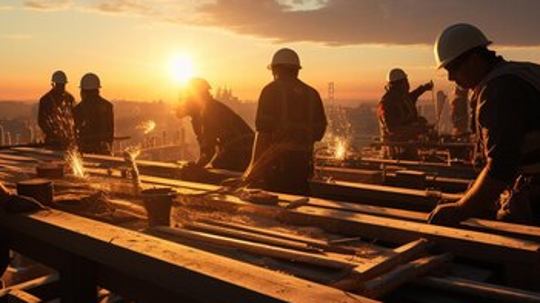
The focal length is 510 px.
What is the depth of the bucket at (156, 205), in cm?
328.9
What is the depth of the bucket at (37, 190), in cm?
357.2
